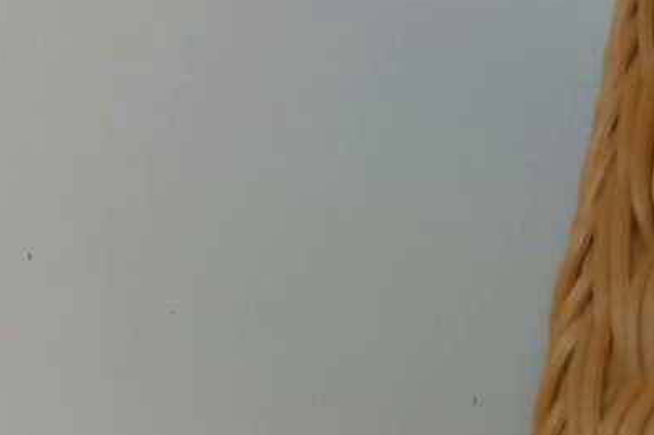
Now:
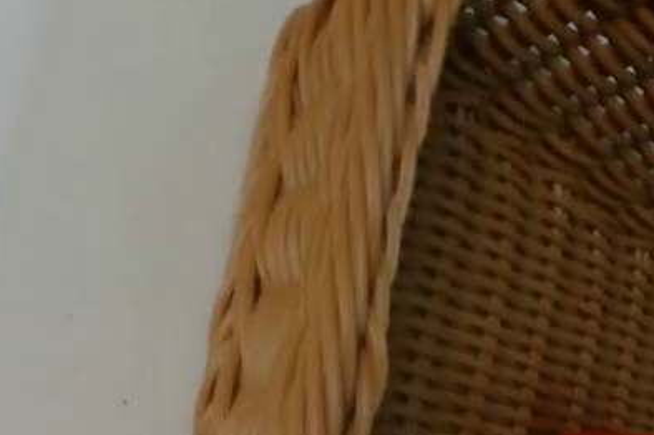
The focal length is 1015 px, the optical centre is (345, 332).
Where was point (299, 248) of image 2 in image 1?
moved
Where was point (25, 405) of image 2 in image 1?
out of view
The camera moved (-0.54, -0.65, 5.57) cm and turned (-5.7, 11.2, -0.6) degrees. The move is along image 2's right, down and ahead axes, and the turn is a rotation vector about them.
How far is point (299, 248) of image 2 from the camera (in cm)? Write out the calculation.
In image 1: it moved, so can't triangulate
Depth: about 16.5 cm
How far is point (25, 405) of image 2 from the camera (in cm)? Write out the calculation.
In image 1: out of view, so can't triangulate
Depth: about 19.7 cm
